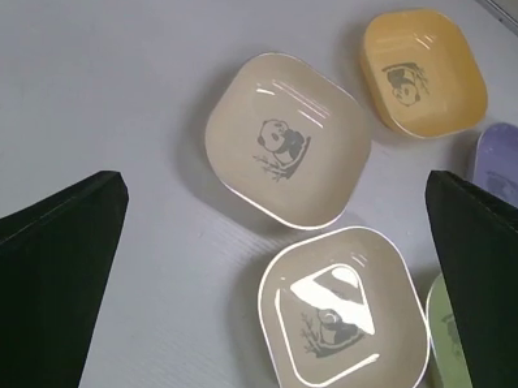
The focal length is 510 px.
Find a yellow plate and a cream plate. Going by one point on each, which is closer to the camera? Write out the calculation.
Yellow plate: pixel (424, 80), depth ≈ 56.8 cm
Cream plate: pixel (340, 313), depth ≈ 44.1 cm
Compare the depths: 44.1 < 56.8
Answer: cream plate
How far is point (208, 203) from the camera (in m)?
0.427
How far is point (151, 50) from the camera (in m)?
0.452
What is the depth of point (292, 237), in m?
0.448
